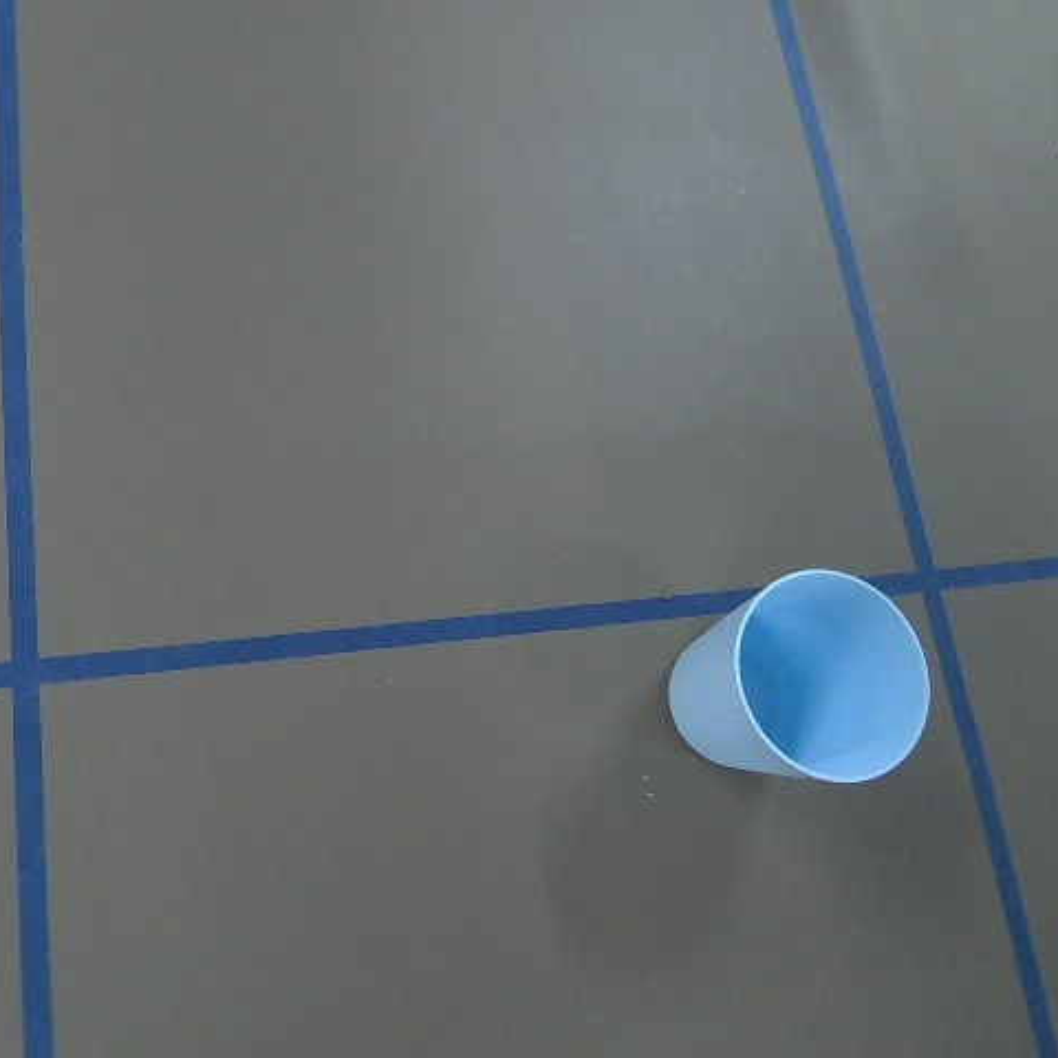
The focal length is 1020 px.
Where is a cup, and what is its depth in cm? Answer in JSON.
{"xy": [807, 684], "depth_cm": 43.9}
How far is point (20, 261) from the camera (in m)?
0.443
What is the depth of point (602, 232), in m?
0.502
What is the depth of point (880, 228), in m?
0.535
